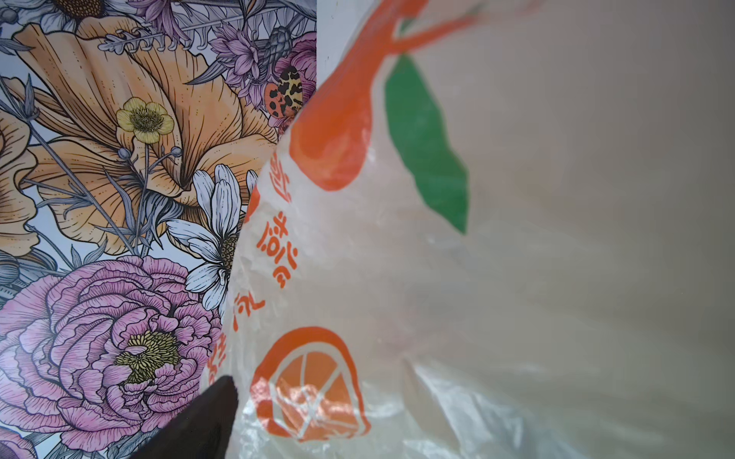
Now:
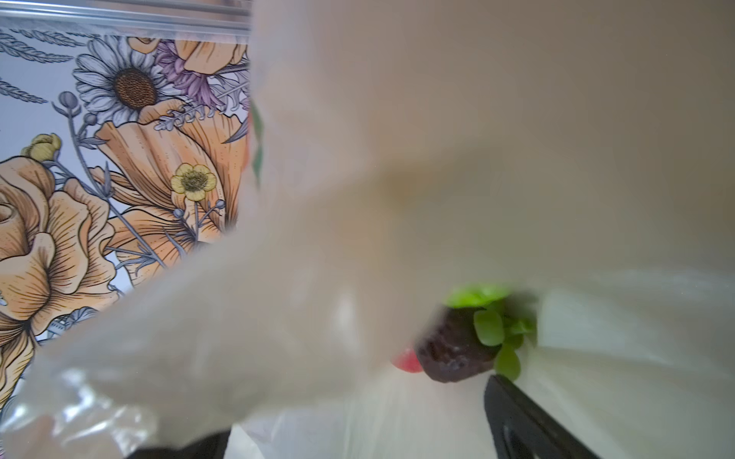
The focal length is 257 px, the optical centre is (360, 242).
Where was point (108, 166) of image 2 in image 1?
[31, 81]
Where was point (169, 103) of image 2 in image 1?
[119, 21]
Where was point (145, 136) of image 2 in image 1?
[85, 54]
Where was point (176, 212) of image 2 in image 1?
[121, 152]
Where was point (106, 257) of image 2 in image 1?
[23, 191]
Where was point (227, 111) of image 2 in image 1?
[193, 49]
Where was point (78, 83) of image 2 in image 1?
out of view
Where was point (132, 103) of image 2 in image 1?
[69, 9]
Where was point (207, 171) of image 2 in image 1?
[163, 111]
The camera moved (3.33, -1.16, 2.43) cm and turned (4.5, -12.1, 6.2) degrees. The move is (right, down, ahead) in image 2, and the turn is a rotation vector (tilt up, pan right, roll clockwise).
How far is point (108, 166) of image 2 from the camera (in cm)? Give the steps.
Same point in image 1: (31, 81)
Lens distortion: small, but non-square pixels can throw off triangulation
Depth by eye ≈ 39.5 cm
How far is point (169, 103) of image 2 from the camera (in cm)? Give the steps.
Same point in image 1: (119, 21)
Lens distortion: small, but non-square pixels can throw off triangulation
Depth by eye ≈ 41.0 cm
